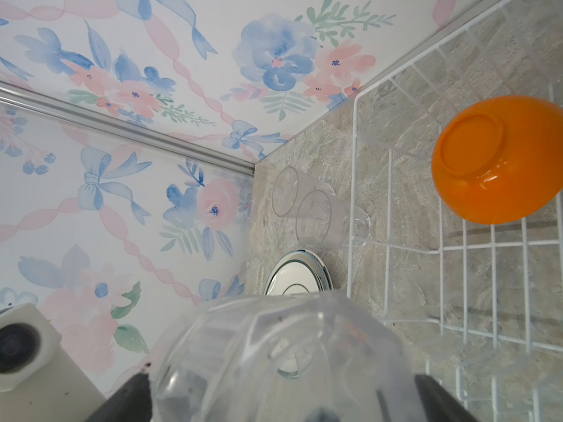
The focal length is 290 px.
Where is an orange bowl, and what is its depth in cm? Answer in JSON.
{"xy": [506, 149], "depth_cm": 24.0}
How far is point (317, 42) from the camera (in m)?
0.47
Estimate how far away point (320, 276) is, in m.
0.48
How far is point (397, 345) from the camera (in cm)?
9.7
